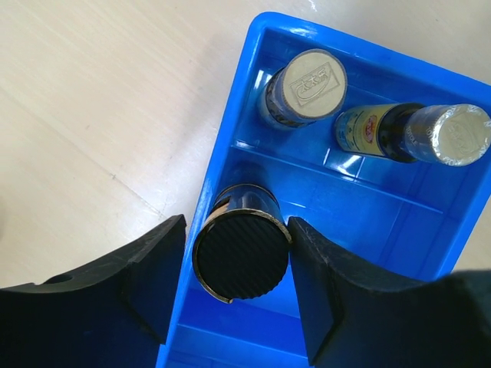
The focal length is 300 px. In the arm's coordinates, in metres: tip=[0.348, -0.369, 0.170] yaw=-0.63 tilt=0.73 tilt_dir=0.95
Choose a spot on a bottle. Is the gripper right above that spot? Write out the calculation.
Bottle: at (305, 91)
Going straight down, the gripper lands at: (235, 220)
Gap right in the picture ≈ 0.032 m
Gap up in the picture ≈ 0.060 m
Picture right, in the arm's axes = (cos(yaw), sin(yaw)) = (cos(-0.63), sin(-0.63)) = (0.808, -0.589)
Picture up, in the arm's axes = (-sin(yaw), cos(yaw)) = (0.589, 0.808)
Move = gap right * picture right + gap up * picture up = 0.032 * (0.808, -0.589) + 0.060 * (0.589, 0.808) = (0.061, 0.030) m
New position = tip + move = (0.348, -0.369) + (0.061, 0.030) = (0.409, -0.339) m
Distance to move = sqrt(0.061^2 + 0.030^2) = 0.068 m
Lined up (within 0.02 m)? 0.068 >= 0.02, so no
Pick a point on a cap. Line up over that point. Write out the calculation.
Cap: at (447, 134)
Going straight down, the gripper lands at: (235, 220)
Gap right in the picture ≈ 0.096 m
Gap up in the picture ≈ 0.042 m
Picture right, in the arm's axes = (cos(yaw), sin(yaw)) = (cos(-0.63), sin(-0.63)) = (0.808, -0.589)
Picture up, in the arm's axes = (-sin(yaw), cos(yaw)) = (0.589, 0.808)
Move = gap right * picture right + gap up * picture up = 0.096 * (0.808, -0.589) + 0.042 * (0.589, 0.808) = (0.102, -0.023) m
New position = tip + move = (0.348, -0.369) + (0.102, -0.023) = (0.450, -0.392) m
Distance to move = sqrt(0.102^2 + (-0.023)^2) = 0.105 m
Lined up before moving (within 0.02 m)? 0.105 >= 0.02, so no
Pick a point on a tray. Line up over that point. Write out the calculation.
Tray: at (406, 216)
Going straight down, the gripper lands at: (235, 220)
Gap right in the picture ≈ 0.156 m
Gap up in the picture ≈ -0.034 m
Picture right, in the arm's axes = (cos(yaw), sin(yaw)) = (cos(-0.63), sin(-0.63)) = (0.808, -0.589)
Picture up, in the arm's axes = (-sin(yaw), cos(yaw)) = (0.589, 0.808)
Move = gap right * picture right + gap up * picture up = 0.156 * (0.808, -0.589) + (-0.034) * (0.589, 0.808) = (0.106, -0.119) m
New position = tip + move = (0.348, -0.369) + (0.106, -0.119) = (0.454, -0.488) m
Distance to move = sqrt(0.106^2 + (-0.119)^2) = 0.159 m
Lined up before moving (within 0.02 m)? 0.159 >= 0.02, so no
